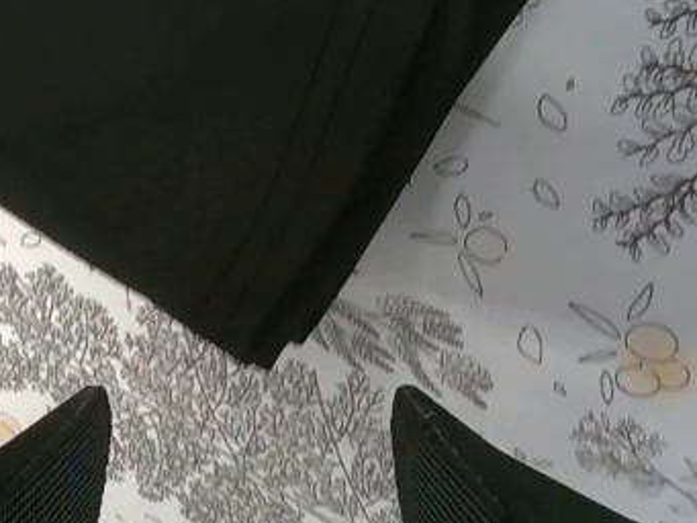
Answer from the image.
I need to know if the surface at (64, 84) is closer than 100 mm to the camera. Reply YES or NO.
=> NO
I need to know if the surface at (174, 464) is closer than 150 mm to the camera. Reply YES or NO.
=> NO
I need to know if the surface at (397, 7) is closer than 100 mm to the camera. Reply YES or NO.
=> NO
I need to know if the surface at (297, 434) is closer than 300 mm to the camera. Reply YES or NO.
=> YES
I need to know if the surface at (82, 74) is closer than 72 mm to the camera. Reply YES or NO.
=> NO
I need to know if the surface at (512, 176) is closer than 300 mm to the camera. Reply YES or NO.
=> YES
